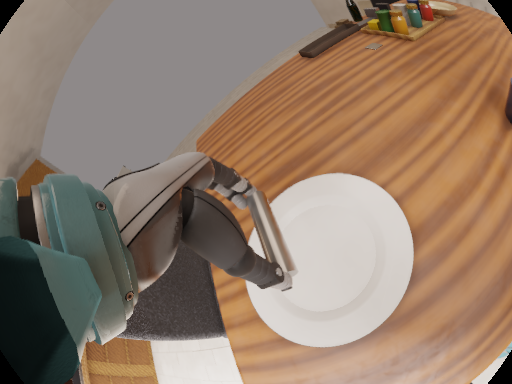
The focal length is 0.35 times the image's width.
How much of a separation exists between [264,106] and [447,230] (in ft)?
1.977

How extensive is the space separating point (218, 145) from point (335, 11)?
11.861 ft

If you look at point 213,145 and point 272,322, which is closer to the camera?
point 272,322

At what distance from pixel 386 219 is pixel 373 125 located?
19.8 centimetres

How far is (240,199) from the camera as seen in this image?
205mm

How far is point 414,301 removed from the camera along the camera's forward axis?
138 millimetres

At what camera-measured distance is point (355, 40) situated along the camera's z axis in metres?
0.457

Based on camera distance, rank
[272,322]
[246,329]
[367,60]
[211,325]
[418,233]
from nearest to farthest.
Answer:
[418,233]
[272,322]
[246,329]
[367,60]
[211,325]

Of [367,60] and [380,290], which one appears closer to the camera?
[380,290]

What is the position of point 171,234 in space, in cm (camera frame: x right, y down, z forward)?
(-3.4, 1.7, 6.6)

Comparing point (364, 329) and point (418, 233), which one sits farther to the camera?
point (418, 233)

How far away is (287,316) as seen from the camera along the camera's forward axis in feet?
0.742

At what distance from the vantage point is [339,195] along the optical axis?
0.887 feet

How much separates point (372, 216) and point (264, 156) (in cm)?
29.8

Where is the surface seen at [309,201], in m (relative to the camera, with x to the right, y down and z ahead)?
(0.092, 0.016, 0.303)

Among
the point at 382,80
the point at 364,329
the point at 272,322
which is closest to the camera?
the point at 364,329

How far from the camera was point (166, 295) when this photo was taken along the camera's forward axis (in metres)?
0.485

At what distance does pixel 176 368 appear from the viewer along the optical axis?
1064 millimetres

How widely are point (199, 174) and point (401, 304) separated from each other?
0.276 meters

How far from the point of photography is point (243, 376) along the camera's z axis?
20.9 cm

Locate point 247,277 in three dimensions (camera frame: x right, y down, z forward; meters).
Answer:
(-0.005, 0.054, 0.105)

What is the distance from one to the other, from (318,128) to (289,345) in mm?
430

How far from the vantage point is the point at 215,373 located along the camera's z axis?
34.45 inches
